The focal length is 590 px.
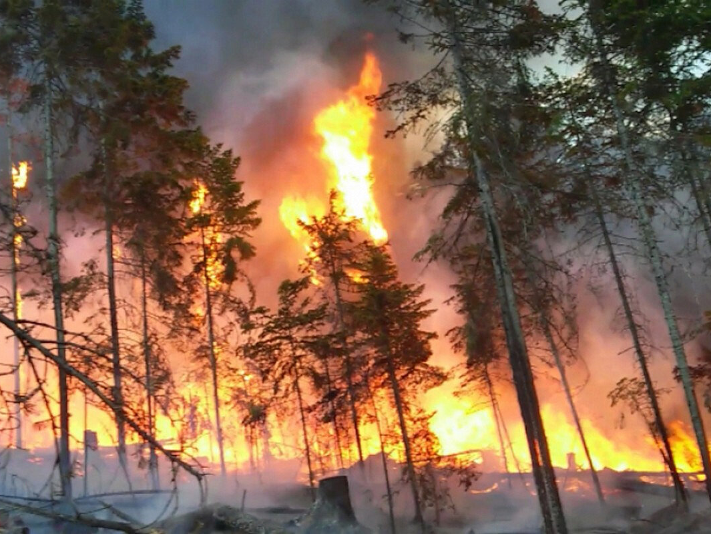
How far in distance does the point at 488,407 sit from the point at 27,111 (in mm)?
27644

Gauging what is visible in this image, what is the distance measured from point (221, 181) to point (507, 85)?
56.8 ft

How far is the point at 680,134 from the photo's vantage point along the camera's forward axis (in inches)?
567

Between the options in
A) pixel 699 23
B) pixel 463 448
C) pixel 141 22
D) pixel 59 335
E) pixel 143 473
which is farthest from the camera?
pixel 463 448

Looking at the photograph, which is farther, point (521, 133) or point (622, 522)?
point (622, 522)

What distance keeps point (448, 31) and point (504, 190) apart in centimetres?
421

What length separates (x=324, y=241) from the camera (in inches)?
1029

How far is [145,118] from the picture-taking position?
19.7 m

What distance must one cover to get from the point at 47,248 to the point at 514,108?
43.7 feet

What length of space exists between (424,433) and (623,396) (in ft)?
25.0

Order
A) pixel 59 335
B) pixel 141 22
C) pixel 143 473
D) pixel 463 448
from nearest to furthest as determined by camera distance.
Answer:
1. pixel 59 335
2. pixel 141 22
3. pixel 143 473
4. pixel 463 448

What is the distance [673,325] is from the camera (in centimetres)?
1478

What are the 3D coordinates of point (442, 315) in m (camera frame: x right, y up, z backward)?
(5.91, -3.33, -40.04)

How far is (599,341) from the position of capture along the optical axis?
37094mm

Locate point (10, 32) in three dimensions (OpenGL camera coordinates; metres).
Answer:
(-8.31, 5.64, -14.00)

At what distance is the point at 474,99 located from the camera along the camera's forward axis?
1345 cm

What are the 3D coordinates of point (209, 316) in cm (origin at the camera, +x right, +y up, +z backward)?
(-678, -229, -2709)

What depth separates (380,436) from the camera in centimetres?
2433

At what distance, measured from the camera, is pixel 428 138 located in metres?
13.9

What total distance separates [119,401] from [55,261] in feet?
3.77

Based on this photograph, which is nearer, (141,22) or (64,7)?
(64,7)

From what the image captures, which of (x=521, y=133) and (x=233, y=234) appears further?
(x=233, y=234)

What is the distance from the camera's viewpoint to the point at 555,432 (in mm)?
34425
